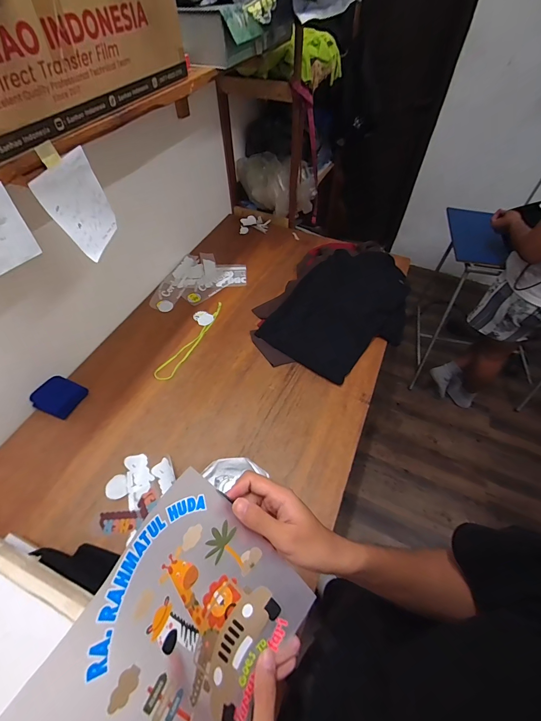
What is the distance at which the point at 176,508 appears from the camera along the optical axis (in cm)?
29.1

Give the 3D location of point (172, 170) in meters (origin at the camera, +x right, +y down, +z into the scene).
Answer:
(-0.388, -0.755, 1.257)

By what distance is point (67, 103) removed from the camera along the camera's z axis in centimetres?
47.8

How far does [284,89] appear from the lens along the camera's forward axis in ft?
3.746

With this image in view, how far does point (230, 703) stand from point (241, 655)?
31mm

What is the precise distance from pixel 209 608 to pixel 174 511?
0.303ft

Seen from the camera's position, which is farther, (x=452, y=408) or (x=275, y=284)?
(x=452, y=408)

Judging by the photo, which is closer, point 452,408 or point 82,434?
point 82,434

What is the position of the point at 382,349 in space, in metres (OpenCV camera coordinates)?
(0.382, -0.039, 1.084)

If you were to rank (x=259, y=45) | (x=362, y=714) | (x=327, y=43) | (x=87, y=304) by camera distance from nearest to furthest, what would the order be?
(x=362, y=714)
(x=259, y=45)
(x=87, y=304)
(x=327, y=43)

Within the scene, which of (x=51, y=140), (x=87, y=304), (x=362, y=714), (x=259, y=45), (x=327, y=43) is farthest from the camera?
(x=327, y=43)

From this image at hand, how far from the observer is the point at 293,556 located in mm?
310

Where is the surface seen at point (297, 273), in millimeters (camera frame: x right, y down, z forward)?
(116, -367, 1343)

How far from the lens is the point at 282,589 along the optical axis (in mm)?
325

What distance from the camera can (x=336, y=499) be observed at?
80.2cm

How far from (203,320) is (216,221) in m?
0.625

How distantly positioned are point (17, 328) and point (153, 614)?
0.928 metres

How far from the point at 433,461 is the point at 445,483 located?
12.4cm

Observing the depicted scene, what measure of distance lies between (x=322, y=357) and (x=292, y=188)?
2.771 ft

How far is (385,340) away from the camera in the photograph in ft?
3.650

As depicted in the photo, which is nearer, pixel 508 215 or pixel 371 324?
pixel 371 324

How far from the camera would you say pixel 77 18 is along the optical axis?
45.5cm

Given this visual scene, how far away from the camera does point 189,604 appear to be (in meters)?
0.273
